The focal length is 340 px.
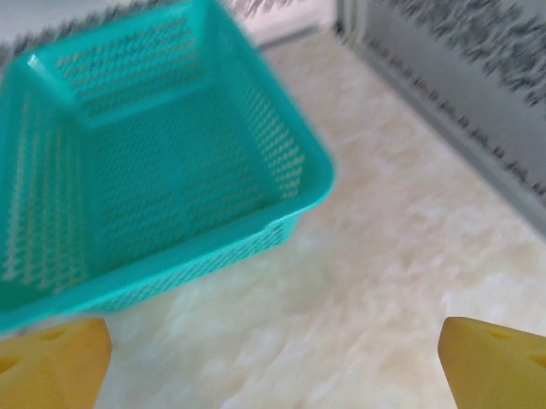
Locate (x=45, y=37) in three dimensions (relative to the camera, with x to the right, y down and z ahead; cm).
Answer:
(-29.6, -22.2, 43.2)

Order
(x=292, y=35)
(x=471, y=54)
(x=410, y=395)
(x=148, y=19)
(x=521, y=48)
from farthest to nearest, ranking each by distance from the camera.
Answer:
(x=292, y=35), (x=148, y=19), (x=471, y=54), (x=521, y=48), (x=410, y=395)

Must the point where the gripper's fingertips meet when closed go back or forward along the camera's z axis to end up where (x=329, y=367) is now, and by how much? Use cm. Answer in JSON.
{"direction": "forward", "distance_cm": 16.3}

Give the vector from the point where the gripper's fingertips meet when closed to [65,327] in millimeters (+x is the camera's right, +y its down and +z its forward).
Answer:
(-53, -5, -10)

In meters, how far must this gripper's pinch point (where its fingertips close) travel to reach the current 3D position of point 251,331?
0.199

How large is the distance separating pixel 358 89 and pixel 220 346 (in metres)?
0.341

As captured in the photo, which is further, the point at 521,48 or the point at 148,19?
the point at 148,19

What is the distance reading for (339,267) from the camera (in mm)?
300

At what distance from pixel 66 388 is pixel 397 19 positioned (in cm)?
53.5

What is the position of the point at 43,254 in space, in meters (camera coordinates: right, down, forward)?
(-0.194, 0.039, 0.282)

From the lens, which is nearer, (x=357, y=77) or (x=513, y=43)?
(x=513, y=43)

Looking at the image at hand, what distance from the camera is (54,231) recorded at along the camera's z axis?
0.307 m

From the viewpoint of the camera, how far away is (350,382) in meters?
0.250

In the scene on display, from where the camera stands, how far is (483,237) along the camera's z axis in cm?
29.7

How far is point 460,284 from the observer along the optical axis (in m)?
0.278

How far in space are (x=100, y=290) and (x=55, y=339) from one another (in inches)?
5.44

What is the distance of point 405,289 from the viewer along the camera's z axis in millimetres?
282

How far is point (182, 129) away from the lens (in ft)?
1.372

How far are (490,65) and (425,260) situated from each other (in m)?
0.228

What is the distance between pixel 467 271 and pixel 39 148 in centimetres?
42.9

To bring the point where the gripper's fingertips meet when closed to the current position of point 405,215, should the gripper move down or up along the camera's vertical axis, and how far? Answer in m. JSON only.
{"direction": "up", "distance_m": 0.029}

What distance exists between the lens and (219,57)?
41.5 cm

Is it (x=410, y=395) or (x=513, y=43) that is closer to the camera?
(x=410, y=395)

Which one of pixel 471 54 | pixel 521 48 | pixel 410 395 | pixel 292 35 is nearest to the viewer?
pixel 410 395

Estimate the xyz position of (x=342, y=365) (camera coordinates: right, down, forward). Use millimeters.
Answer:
(53, 121, 257)

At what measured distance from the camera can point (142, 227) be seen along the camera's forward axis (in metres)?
0.346

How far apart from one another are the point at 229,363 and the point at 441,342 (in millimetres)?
211
